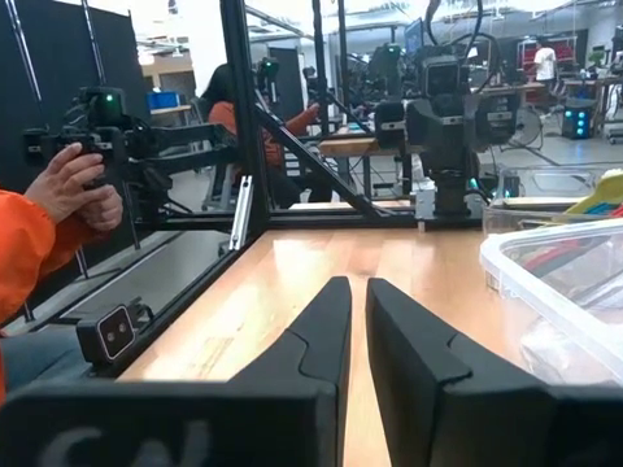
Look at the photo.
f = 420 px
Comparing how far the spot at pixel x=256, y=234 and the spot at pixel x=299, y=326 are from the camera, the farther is the spot at pixel x=256, y=234.
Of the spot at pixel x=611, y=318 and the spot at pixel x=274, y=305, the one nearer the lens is the spot at pixel x=611, y=318.
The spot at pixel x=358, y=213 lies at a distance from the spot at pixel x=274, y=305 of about 0.378 meters.
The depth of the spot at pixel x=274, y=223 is 0.892 meters.
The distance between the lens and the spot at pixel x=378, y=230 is 0.810 meters.
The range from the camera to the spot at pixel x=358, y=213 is 0.871 meters.
